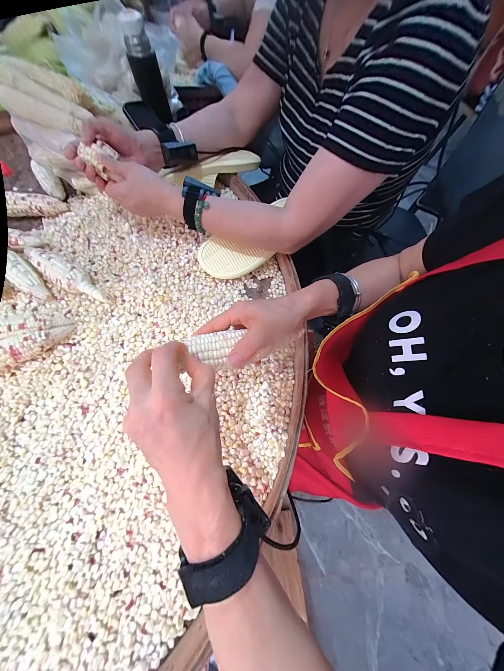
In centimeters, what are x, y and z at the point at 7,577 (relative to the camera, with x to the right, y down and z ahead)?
(-32.9, 32.6, 29.9)

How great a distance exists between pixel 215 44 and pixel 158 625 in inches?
50.73

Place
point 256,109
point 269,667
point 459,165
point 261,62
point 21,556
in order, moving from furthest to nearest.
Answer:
point 459,165 → point 256,109 → point 261,62 → point 21,556 → point 269,667

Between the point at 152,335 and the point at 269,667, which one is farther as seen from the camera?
the point at 152,335

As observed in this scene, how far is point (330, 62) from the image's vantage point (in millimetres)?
431

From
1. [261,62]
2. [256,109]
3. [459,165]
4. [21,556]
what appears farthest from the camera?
[459,165]

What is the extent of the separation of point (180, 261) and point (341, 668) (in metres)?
1.322

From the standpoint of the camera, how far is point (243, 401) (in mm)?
383

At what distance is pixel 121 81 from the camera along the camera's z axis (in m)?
0.541

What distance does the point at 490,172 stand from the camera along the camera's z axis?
65.8 cm

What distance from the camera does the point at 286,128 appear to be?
446mm

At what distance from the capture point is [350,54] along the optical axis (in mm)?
332

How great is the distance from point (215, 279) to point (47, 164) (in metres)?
0.413

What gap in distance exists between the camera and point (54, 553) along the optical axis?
1.006ft

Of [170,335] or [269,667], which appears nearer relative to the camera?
[269,667]

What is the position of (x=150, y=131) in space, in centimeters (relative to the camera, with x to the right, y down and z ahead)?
(-19.0, -38.5, 41.7)

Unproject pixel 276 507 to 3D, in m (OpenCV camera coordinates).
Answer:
(0.034, 0.237, 0.305)

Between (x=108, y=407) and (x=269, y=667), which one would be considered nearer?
(x=269, y=667)

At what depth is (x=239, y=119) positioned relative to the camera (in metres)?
0.636

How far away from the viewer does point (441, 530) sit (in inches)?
5.63

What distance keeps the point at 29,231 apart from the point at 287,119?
0.625m

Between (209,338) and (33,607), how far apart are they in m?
0.427

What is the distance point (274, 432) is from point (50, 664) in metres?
0.376
